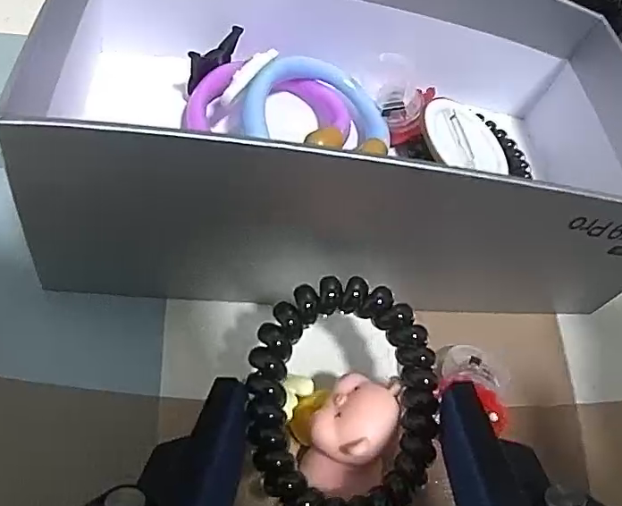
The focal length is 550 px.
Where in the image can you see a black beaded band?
(508, 141)

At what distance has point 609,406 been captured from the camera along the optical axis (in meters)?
0.163

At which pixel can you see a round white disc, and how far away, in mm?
[464, 132], 187 mm

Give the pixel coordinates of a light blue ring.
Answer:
(307,92)

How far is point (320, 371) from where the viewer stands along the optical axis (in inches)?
5.71

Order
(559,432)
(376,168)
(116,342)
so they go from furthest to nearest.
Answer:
(559,432) → (116,342) → (376,168)

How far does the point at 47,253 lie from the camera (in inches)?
4.67

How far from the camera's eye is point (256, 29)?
17.9cm

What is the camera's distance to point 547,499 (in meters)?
0.074

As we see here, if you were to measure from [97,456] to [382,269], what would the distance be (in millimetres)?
84

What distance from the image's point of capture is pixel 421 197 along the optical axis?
0.364 ft

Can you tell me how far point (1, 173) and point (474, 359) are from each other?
0.154 m

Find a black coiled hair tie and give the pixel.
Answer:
[343,409]

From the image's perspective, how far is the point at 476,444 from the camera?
0.091 metres

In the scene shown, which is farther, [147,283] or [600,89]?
[600,89]

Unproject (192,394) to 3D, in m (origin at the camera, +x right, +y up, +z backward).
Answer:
(-0.030, -0.035, -0.132)

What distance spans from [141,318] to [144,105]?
7.5cm

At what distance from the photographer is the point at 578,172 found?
191mm

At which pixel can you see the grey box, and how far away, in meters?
(343, 226), 0.119 meters

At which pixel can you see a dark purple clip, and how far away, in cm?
(214, 52), 17.2 cm

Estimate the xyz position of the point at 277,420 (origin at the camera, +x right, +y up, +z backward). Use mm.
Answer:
(-8, -38, -120)

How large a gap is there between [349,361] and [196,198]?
0.067 meters

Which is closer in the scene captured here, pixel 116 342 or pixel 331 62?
pixel 116 342
